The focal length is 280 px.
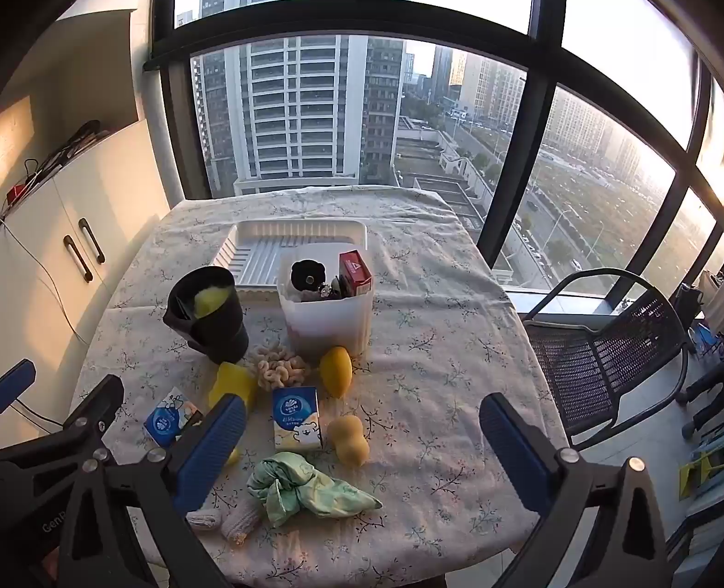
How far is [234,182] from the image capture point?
3.044 ft

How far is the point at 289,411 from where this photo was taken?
0.290m

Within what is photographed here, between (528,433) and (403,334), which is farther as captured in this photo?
(403,334)

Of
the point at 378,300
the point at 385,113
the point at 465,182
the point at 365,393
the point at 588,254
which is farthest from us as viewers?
the point at 588,254

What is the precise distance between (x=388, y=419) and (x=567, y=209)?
124.9 cm

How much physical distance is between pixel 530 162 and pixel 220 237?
36.87 inches

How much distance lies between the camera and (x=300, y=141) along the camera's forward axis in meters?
0.865

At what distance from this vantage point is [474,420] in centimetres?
31.6

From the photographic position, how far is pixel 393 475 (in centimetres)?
26.8

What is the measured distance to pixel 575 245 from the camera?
112.6 cm

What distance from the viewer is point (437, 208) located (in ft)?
2.240

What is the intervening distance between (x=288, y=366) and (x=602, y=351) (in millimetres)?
1107

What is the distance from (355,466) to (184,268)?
47.7 centimetres

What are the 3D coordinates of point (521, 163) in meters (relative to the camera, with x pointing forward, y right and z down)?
(0.764, 0.527, -0.444)

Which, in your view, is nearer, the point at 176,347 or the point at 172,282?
the point at 176,347

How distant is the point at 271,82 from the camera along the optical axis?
0.700 m

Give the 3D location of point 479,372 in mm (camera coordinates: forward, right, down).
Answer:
(368, 167, 110)

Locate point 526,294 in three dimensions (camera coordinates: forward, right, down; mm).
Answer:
(1310, 861, -8)

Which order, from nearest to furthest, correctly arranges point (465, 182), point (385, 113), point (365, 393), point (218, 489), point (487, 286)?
point (218, 489)
point (365, 393)
point (487, 286)
point (385, 113)
point (465, 182)

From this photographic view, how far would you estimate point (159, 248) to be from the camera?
531mm

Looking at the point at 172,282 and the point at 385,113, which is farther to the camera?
the point at 385,113

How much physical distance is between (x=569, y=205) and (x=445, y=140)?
66.1 cm

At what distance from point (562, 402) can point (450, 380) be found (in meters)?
0.628
